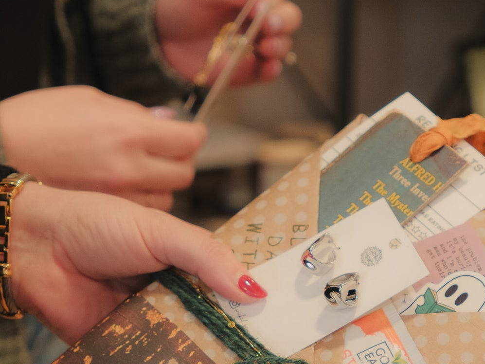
1. How long is the earring display card in reality?
approximately 7.4 cm
2. Can you tell how far the orange fabric bow is from the camera?
approximately 59.9 cm
3. How much is the distance from the orange fabric bow at (x=456, y=134) to the earring display card at (x=305, y=286)?
approximately 8.7 cm
